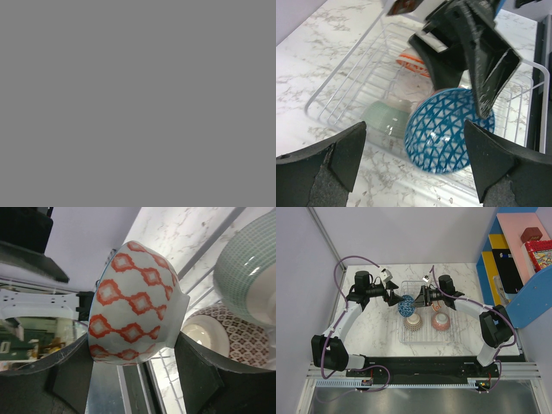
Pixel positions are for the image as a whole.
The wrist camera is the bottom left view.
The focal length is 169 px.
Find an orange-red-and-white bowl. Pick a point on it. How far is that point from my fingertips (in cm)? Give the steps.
Where the fingertips would meet: pixel (135, 334), depth ≈ 14.9 cm
Orange-red-and-white bowl: pixel (134, 302), depth ≈ 10.9 cm
Forward = object depth - fingertip depth = 10.9 - 14.9 = -4.0 cm
Right of the fingertips ≈ 0.0 cm
Down from the fingertips ≈ -2.6 cm
Total distance = √(forward² + right² + down²) = √((-4.0)² + 0.0² + (-2.6)²) = 4.8 cm
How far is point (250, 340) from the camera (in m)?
0.19
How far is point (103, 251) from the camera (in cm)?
72.8
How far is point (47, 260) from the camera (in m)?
0.17
